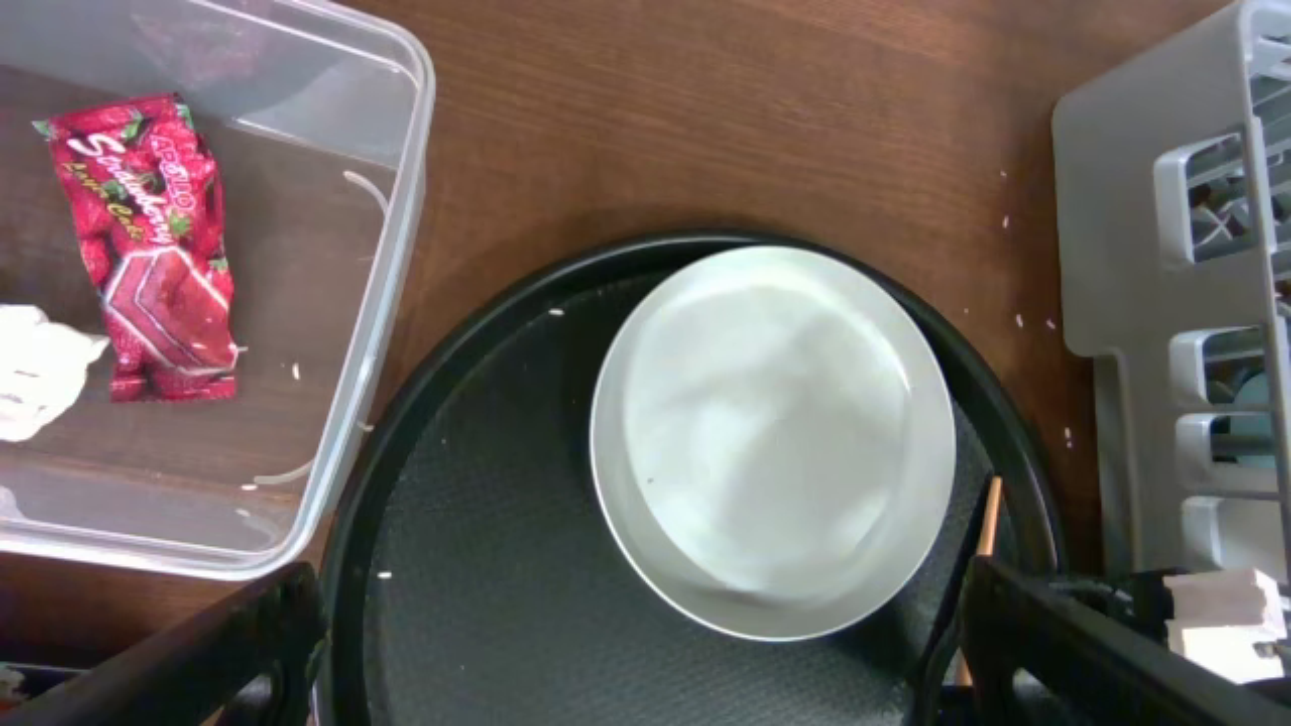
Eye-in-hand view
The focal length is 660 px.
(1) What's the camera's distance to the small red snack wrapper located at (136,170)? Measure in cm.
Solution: 27.5cm.
